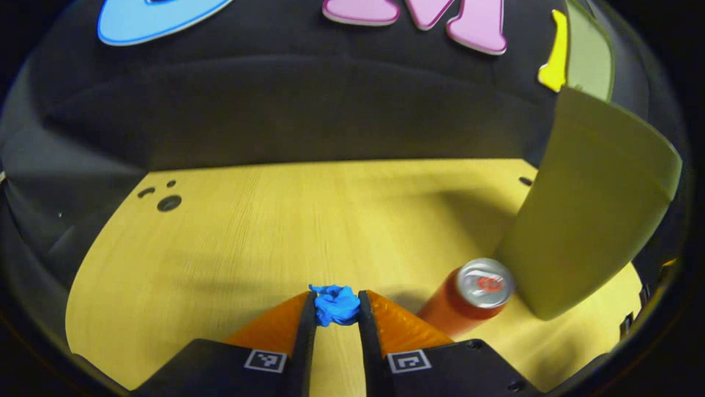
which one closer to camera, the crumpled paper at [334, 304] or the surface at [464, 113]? crumpled paper at [334, 304]
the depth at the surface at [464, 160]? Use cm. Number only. 60
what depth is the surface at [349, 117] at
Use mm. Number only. 400
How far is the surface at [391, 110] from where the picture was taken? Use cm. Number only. 40
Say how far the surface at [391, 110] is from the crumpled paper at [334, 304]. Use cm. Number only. 39
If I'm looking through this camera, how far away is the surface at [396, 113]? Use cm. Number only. 41
